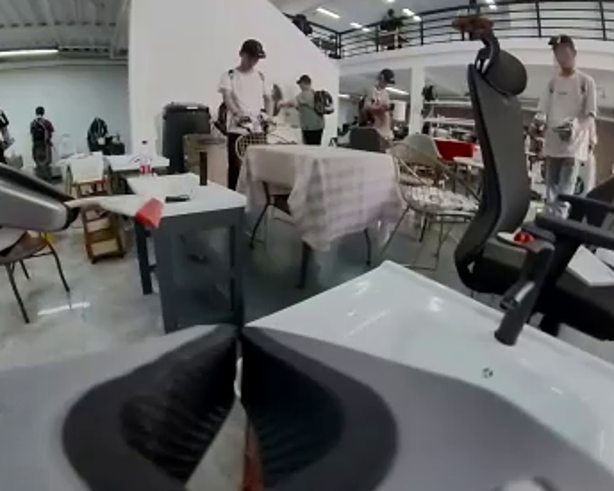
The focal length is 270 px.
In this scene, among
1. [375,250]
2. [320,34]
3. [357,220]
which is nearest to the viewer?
[357,220]

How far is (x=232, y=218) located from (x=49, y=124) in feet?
18.233

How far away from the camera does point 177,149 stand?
2.737 m

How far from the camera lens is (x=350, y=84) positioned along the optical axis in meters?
6.404

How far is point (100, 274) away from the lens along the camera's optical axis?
66.51 inches

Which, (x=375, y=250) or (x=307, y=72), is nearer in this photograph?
(x=375, y=250)

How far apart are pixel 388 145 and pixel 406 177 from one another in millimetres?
1085

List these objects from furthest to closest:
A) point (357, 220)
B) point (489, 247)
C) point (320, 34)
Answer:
point (320, 34)
point (357, 220)
point (489, 247)

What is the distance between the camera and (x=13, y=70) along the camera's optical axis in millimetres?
2453

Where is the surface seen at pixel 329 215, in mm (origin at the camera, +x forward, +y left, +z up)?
(1213, -101, 132)

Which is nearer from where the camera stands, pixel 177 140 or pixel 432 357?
pixel 432 357

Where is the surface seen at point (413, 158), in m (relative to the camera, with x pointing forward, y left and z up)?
(2.176, -0.902, 0.692)

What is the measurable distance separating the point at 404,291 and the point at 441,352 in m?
0.170

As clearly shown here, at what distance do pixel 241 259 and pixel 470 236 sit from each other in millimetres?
910

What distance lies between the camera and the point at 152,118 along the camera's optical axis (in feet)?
7.735

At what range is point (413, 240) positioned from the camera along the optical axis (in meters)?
2.140

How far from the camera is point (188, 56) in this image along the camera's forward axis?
253.5 centimetres

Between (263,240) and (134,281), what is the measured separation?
99.0cm

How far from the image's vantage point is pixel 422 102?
555.7 centimetres

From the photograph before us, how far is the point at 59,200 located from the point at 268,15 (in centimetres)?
485.1

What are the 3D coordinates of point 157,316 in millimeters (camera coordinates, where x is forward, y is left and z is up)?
(1457, 863, -459)

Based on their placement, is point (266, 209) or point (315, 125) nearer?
point (266, 209)

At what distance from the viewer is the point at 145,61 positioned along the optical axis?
6.653ft
